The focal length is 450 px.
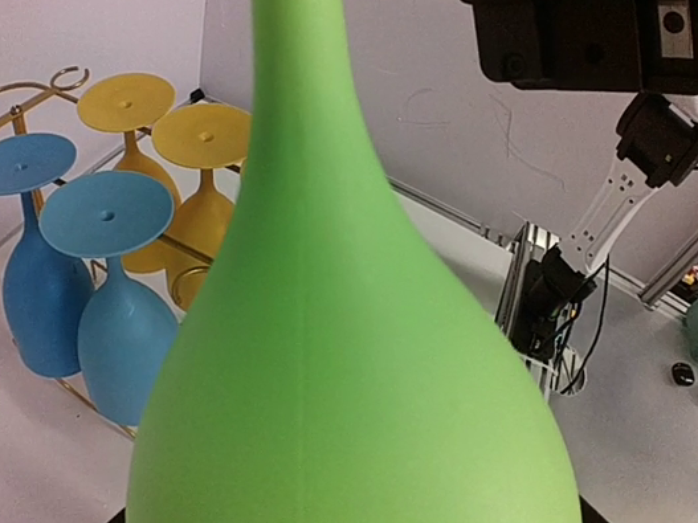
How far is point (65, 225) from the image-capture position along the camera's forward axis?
0.20 meters

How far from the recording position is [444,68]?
0.69 meters

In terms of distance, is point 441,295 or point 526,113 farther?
point 526,113

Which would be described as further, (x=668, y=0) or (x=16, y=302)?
(x=16, y=302)

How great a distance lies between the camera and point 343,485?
0.168ft

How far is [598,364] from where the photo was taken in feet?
2.17

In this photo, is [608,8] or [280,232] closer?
[280,232]

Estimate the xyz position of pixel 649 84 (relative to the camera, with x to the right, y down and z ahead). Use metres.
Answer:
(0.082, -0.048, 0.097)

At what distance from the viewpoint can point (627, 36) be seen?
0.304 ft

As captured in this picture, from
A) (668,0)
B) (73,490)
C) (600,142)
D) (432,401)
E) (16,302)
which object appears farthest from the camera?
(600,142)

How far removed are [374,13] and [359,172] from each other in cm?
72.8

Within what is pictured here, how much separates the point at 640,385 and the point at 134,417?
0.76 meters

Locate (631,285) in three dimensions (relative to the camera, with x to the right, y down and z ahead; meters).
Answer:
(0.577, 0.050, 0.802)

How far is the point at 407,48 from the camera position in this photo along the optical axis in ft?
2.28

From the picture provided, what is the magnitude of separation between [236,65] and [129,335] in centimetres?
74.2

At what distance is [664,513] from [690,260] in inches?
18.48

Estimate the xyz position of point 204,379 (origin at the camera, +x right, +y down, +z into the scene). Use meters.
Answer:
(-0.020, 0.016, 0.059)

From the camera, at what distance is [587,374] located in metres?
0.64

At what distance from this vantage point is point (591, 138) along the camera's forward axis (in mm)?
661

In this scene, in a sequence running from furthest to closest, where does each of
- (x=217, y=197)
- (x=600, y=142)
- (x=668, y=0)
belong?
1. (x=600, y=142)
2. (x=217, y=197)
3. (x=668, y=0)

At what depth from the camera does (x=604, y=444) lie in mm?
567

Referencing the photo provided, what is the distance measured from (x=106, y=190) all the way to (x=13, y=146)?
0.09 metres

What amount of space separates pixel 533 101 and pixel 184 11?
652 millimetres
